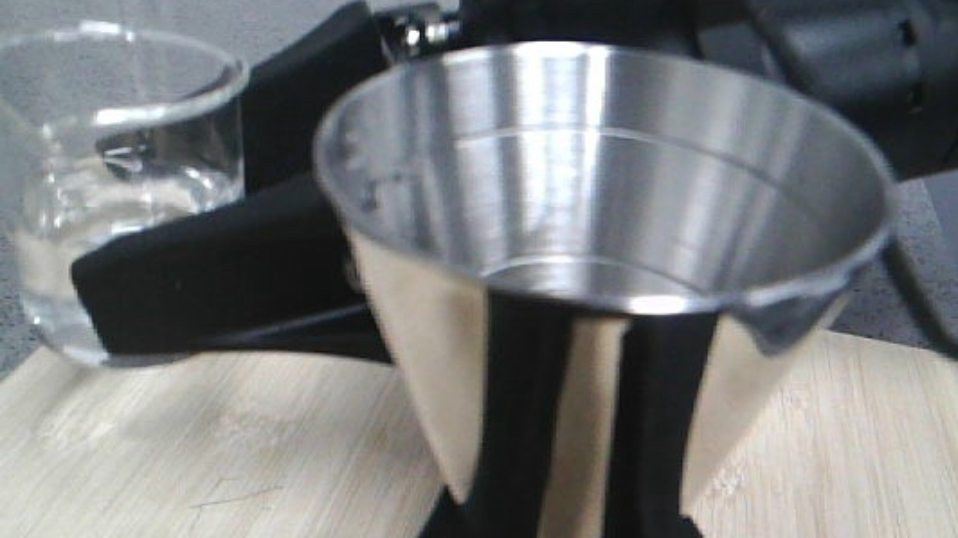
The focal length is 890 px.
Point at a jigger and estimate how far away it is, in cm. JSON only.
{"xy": [604, 238], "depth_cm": 12.1}
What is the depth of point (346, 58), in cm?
20.9
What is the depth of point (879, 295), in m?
0.372
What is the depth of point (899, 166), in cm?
21.9
